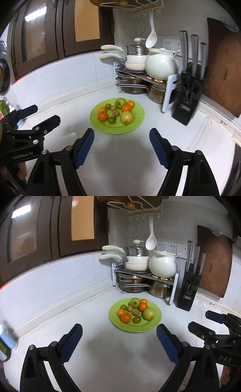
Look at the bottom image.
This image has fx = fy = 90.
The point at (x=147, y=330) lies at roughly 11 in from the camera.
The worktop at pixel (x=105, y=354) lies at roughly 9 in from the camera.
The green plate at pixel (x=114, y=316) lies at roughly 14 in from the camera.
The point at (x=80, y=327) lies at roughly 4 in from the camera.
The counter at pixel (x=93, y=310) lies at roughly 17 in from the camera.
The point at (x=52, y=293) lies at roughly 14 in from the camera.
